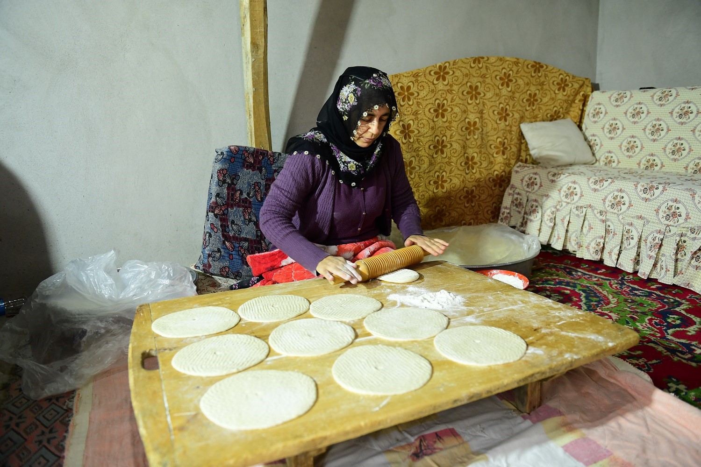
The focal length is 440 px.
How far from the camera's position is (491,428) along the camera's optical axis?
1266 millimetres

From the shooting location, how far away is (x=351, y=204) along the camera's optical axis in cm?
177

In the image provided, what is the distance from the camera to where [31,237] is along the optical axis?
2070 millimetres

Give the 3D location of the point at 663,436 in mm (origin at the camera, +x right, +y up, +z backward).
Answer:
(853, -554, -1207)

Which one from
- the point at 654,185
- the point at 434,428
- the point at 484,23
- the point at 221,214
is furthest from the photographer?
the point at 484,23

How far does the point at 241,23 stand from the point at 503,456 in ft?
7.11

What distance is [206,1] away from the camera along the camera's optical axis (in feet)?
7.13

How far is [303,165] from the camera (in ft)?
5.41

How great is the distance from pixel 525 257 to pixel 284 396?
6.08ft

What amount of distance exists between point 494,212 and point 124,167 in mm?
2468

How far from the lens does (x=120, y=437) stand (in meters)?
1.28

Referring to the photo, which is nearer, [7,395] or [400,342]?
[400,342]

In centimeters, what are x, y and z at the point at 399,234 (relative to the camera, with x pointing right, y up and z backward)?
(29, 0, -259)

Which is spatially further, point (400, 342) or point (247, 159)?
point (247, 159)

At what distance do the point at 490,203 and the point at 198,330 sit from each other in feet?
8.53

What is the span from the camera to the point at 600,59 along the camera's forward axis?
3.52m

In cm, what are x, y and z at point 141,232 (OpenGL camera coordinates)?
(-108, 0, -229)

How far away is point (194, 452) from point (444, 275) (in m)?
1.02

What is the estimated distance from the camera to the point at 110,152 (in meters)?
2.14

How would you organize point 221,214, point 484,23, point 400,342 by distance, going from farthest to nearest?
point 484,23 → point 221,214 → point 400,342

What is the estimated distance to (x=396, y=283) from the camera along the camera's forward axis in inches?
57.1

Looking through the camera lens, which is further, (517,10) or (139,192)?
(517,10)

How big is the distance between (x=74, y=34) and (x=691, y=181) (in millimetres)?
3235
